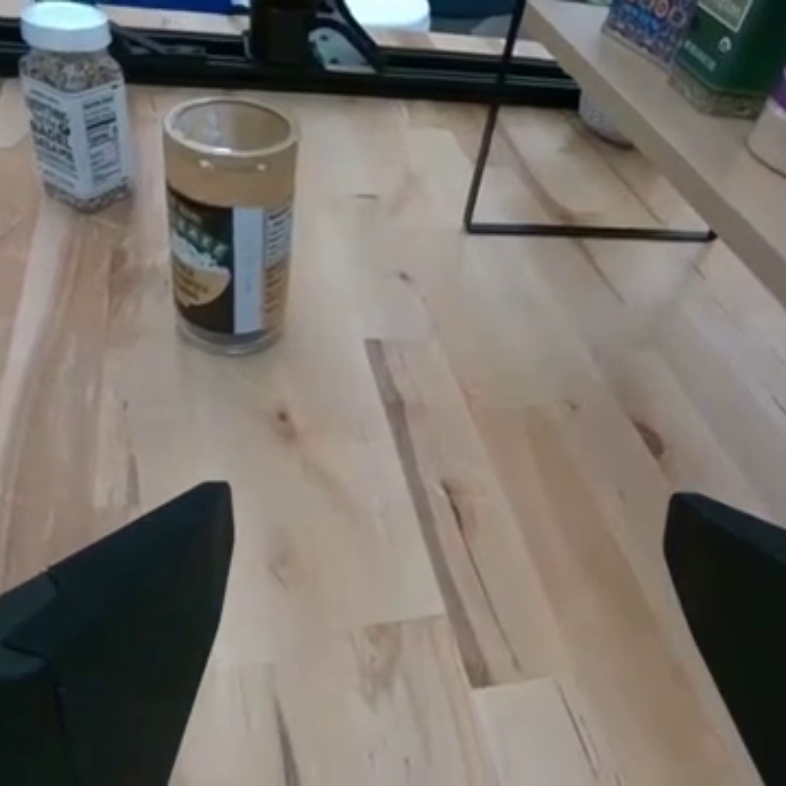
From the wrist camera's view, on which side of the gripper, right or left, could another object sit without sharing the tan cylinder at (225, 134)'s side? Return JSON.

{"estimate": "right"}

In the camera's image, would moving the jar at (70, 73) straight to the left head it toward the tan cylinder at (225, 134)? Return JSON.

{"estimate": "no"}

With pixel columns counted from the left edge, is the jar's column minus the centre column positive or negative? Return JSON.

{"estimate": "negative"}

